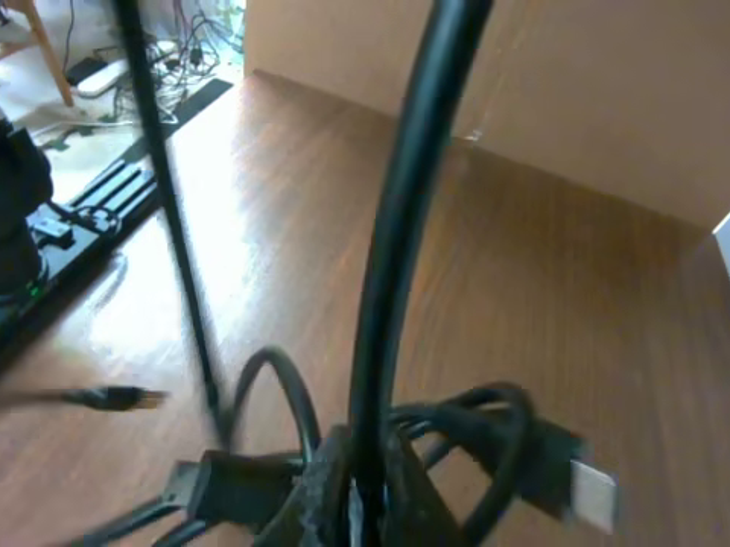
Query: Distance, the spot at column 514, row 53 to the small plug near column 119, row 400 (cm)?
Result: 66.1 centimeters.
Query: The spot at column 522, row 75 is how far from the spot at column 380, row 263 (cm)?
Result: 74.4 centimeters.
Query: Is the spot at column 397, row 289 nearer than 4.7 centimeters to the camera or not?
Result: Nope.
Query: In terms of distance from the camera, does the spot at column 679, row 230 exceed the small plug near column 119, row 400?
Result: Yep.
